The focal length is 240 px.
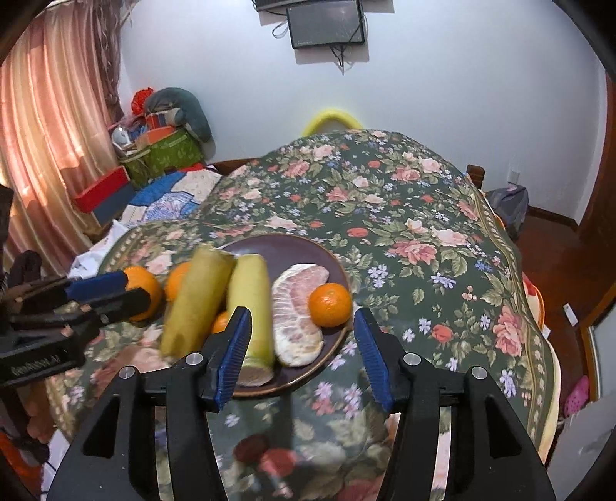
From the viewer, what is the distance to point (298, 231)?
0.351m

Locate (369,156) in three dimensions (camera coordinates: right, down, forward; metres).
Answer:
(0.160, -0.231, 0.505)

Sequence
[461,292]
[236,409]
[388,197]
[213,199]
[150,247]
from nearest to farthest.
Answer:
1. [236,409]
2. [461,292]
3. [150,247]
4. [388,197]
5. [213,199]

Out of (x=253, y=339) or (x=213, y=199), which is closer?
(x=253, y=339)

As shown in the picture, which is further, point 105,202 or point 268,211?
point 105,202

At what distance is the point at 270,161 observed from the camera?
60.6cm

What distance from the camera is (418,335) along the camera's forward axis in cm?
18.9

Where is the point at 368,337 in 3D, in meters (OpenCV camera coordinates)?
(0.028, 0.033, 0.091)

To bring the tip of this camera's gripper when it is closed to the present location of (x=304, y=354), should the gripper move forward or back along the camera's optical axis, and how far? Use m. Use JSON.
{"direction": "forward", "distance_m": 0.041}

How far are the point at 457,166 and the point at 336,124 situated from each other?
0.800 metres

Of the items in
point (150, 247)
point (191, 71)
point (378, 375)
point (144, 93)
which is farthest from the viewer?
point (144, 93)

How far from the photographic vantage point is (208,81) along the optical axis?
119.2 centimetres

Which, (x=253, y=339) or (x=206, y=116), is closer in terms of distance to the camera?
(x=253, y=339)

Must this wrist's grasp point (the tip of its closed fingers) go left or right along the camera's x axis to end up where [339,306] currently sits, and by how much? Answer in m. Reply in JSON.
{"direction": "right", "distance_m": 0.029}

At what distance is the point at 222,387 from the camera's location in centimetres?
6.5

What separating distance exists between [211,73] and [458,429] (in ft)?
5.873

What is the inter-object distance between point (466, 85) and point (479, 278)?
1.330 metres

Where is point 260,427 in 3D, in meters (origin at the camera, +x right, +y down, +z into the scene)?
(-0.030, 0.130, 0.144)

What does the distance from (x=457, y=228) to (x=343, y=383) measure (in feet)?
0.930

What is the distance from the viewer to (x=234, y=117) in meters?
1.360

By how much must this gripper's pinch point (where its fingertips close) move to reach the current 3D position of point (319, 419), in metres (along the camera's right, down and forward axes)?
(0.012, 0.084, 0.017)

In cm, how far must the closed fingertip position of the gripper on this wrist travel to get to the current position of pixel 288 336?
6.1

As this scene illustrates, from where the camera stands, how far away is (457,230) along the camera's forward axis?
299mm

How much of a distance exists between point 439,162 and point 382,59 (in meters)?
0.935

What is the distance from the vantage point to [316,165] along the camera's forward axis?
517 mm

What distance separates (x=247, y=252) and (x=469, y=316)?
264mm

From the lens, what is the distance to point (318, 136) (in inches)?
22.80
